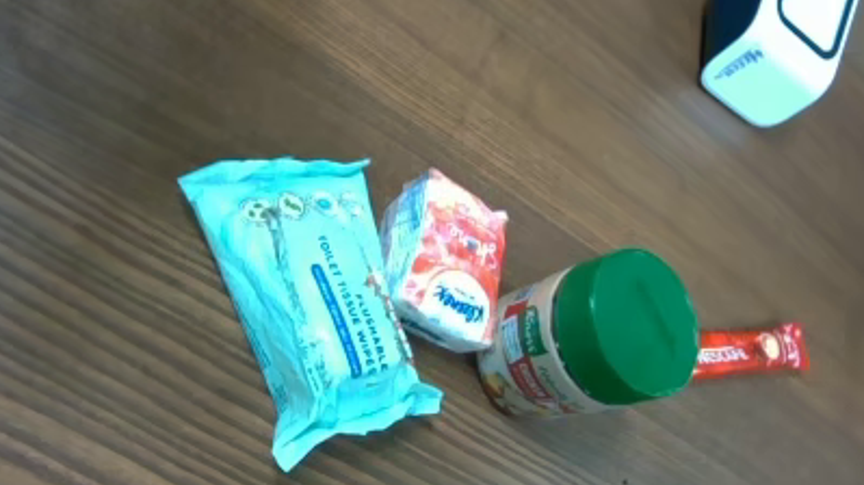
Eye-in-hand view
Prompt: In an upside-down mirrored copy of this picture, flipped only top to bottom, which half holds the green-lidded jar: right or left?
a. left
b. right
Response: b

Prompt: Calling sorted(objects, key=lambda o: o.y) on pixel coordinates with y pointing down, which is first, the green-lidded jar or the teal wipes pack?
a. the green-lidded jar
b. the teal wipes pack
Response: b

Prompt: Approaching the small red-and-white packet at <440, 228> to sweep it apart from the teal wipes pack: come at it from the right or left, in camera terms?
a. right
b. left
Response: b

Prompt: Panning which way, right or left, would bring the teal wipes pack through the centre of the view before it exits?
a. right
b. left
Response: b

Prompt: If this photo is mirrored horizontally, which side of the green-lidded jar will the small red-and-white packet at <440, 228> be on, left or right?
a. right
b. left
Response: a

